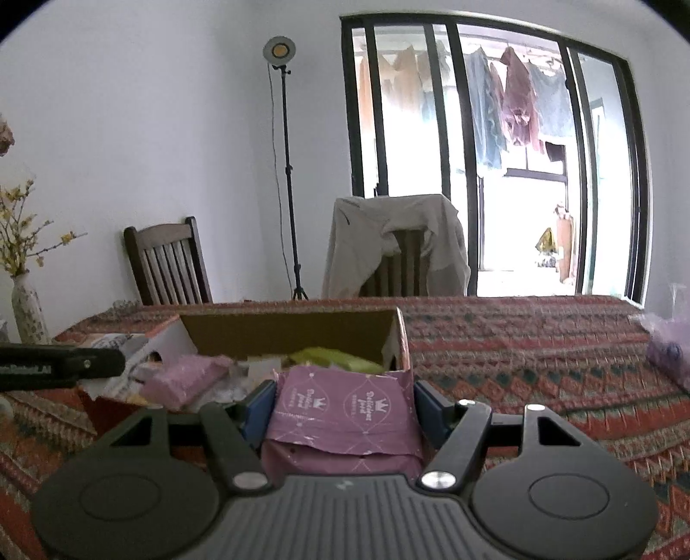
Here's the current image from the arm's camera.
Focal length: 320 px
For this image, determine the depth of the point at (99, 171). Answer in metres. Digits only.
0.68
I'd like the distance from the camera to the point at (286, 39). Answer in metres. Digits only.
1.25
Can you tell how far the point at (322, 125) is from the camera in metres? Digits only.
1.75
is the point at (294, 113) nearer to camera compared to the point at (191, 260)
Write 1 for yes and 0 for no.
0
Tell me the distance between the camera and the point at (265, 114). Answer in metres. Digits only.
1.71
